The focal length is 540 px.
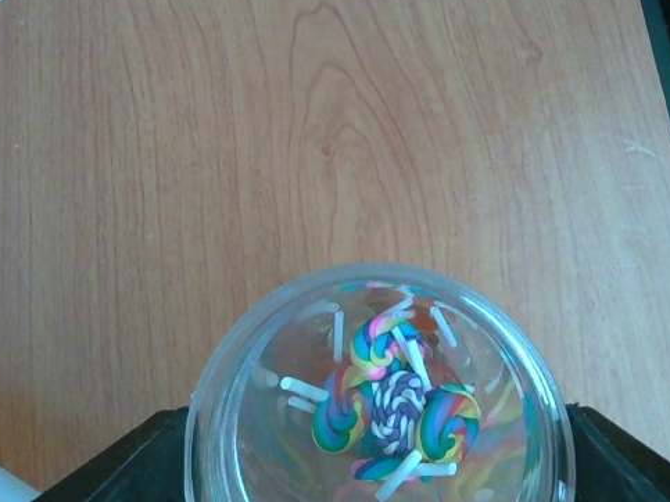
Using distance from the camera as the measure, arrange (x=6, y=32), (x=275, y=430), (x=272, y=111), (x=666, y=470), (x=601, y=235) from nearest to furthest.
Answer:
(x=666, y=470) → (x=275, y=430) → (x=601, y=235) → (x=272, y=111) → (x=6, y=32)

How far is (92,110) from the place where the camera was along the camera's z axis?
24.4 cm

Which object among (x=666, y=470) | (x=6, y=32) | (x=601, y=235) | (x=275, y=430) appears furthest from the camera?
(x=6, y=32)

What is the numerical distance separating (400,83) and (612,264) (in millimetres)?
113

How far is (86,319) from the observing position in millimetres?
231

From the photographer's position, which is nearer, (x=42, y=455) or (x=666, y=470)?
(x=666, y=470)

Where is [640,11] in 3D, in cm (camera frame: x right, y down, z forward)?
(12.7, -10.0, 21.6)

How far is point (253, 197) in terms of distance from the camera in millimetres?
228

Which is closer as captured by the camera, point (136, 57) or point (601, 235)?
point (601, 235)

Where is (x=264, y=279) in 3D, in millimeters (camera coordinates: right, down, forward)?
(-28, 11, 223)

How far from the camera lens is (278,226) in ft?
0.74

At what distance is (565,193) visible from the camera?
0.21 metres

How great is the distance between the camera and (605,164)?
0.21 meters

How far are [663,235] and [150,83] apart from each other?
0.732 ft

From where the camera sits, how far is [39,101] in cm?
24.8

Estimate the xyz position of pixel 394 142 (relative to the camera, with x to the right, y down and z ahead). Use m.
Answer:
(0.025, -0.045, 0.223)

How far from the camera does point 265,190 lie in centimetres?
22.8

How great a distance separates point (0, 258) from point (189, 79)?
0.11m

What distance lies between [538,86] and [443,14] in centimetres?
5.1

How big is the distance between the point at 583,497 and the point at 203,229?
182mm

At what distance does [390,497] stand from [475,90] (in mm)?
167

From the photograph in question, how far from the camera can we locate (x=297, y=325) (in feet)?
0.38

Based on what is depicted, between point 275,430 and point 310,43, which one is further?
point 310,43
